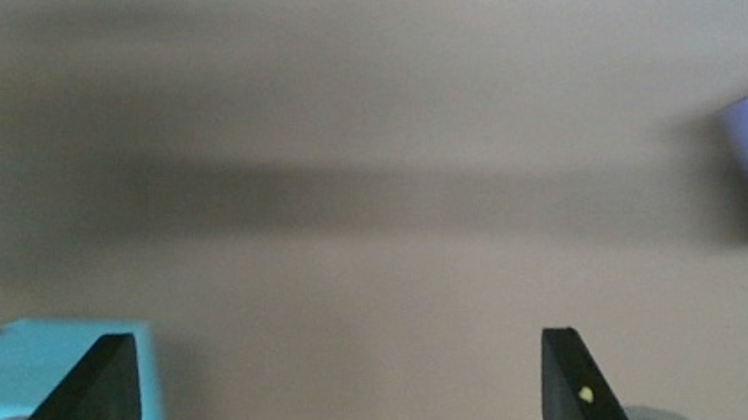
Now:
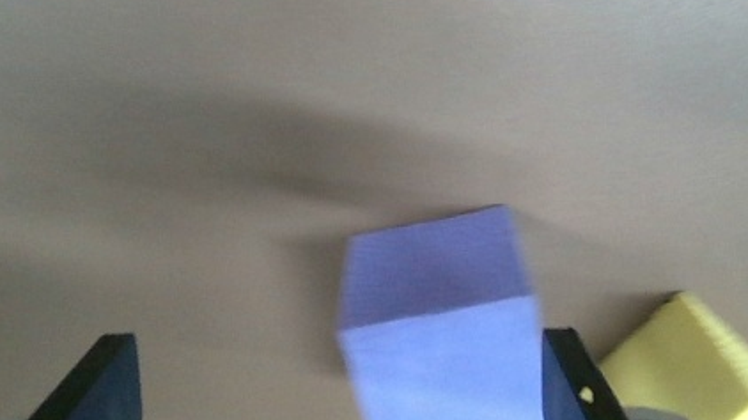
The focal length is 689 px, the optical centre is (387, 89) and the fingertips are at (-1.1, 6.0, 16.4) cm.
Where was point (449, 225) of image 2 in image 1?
out of view
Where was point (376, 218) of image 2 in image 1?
[744, 87]
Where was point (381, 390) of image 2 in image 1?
out of view
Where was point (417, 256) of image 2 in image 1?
out of view
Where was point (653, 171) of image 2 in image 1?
out of view
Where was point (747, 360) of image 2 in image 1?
out of view
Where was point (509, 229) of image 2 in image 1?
out of view
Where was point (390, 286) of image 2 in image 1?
out of view
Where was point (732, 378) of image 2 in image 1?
out of view
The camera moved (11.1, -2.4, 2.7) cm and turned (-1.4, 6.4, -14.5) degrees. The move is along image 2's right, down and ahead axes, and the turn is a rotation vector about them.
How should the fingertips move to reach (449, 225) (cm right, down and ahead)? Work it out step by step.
In image 1: out of view, so can't triangulate
Depth by eye ≈ 24.4 cm
Right of the camera = (x − centre x) × depth / focal length = (449 − 387) × 24.4 / 689 = 2.2 cm
Down from the camera = (y − centre y) × depth / focal length = (225 − 89) × 24.4 / 689 = 4.8 cm
Offset = (right, down, depth) − fingertips = (2.2, 4.8, 24.4) − (-1.1, 6.0, 16.4) = (3.3, -1.2, 8.0) cm
Between the fingers? no
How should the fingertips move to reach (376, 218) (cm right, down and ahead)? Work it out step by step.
In image 1: (744, 87)
Lens distortion: small
Corrected for the turn = (744, 87) rotated by (1.4, -6.4, 14.5) degrees = (644, 146)
Shift in x = 644 − 376 = 268 px
Pixels from centre = 644 − 387 = 257 px
Depth = (focal length × move right − pixels from centre × move ahead) / shift = (689 × 11.1 − 257 × 2.7) / 268 = (7647.9 − 693.9) / 268 = 6954 / 268 = 25.9 cm
Right of the camera = (x − centre x) × depth / focal length = (376 − 387) × 25.9 / 689 = -0.4 cm
Down from the camera = (y − centre y) × depth / focal length = (218 − 89) × 25.9 / 689 = 4.8 cm
Offset = (right, down, depth) − fingertips = (-0.4, 4.8, 25.9) − (-1.1, 6.0, 16.4) = (0.7, -1.2, 9.5) cm
Between the fingers? no
